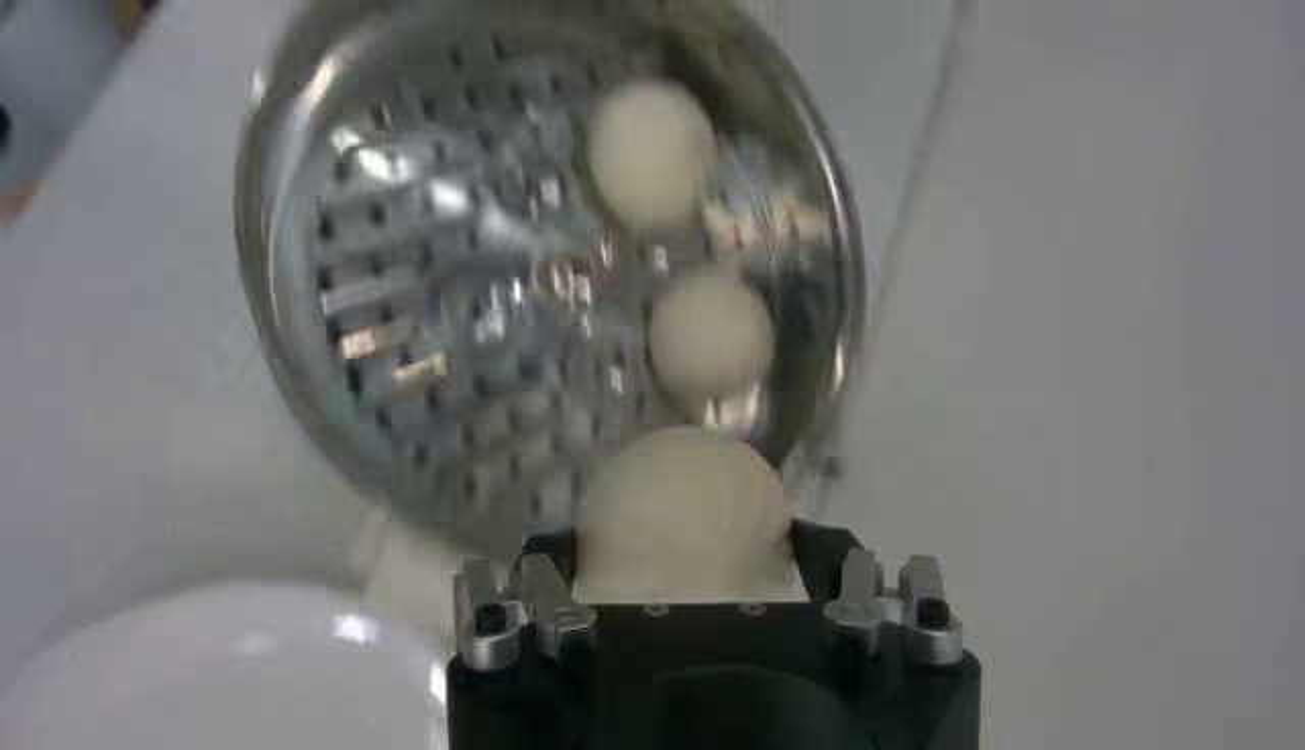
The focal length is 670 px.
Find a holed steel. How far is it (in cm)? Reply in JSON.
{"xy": [490, 306], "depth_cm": 35.0}
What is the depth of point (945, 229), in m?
0.64
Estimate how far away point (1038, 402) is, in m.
0.48
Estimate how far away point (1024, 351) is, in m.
0.51
